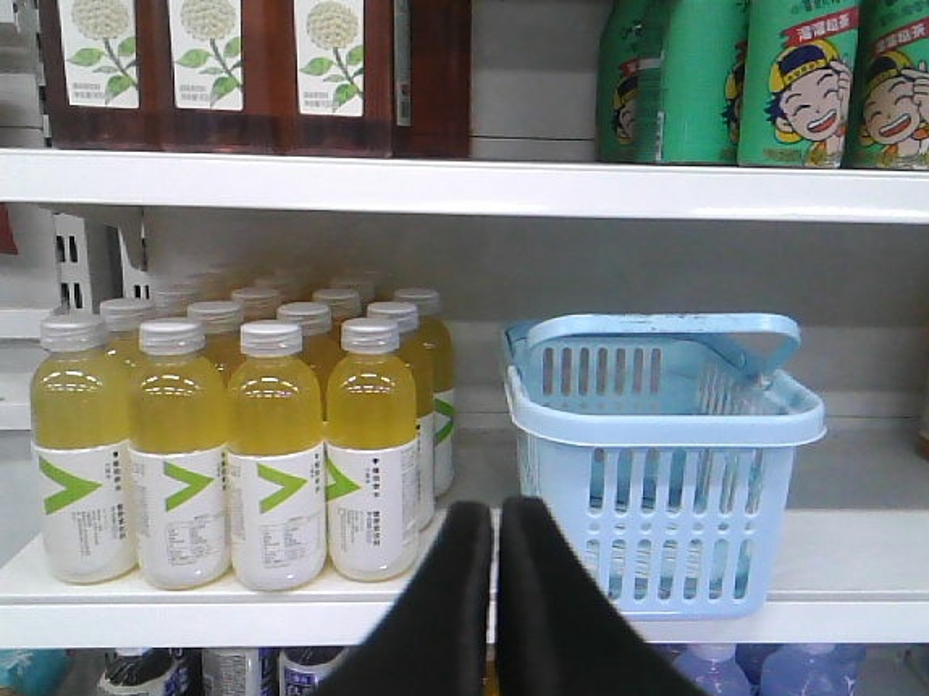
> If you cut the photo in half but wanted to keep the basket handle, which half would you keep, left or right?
right
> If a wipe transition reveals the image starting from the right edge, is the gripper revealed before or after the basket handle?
after
